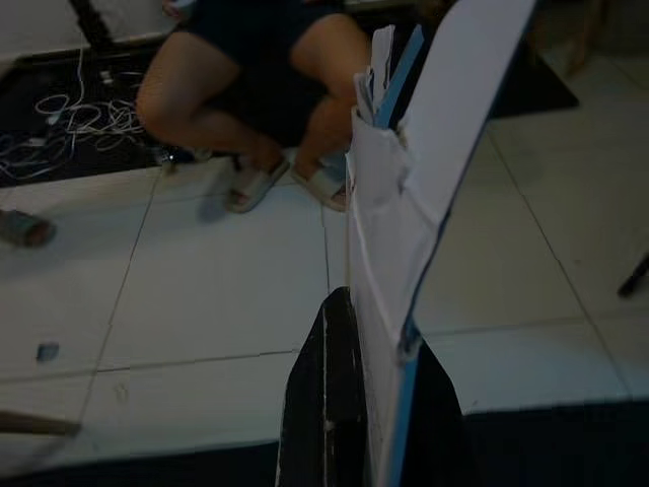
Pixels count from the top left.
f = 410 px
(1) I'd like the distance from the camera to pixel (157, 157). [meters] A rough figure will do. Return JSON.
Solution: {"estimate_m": 1.33}
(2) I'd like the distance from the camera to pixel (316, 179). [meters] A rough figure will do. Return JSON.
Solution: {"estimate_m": 1.16}
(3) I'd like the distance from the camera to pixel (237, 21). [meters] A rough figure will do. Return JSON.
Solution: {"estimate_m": 0.94}
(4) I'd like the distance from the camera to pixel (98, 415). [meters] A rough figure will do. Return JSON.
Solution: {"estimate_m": 0.89}
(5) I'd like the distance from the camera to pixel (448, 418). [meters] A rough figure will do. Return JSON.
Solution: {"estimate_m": 0.07}
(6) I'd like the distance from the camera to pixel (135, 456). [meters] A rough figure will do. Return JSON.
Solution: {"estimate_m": 0.83}
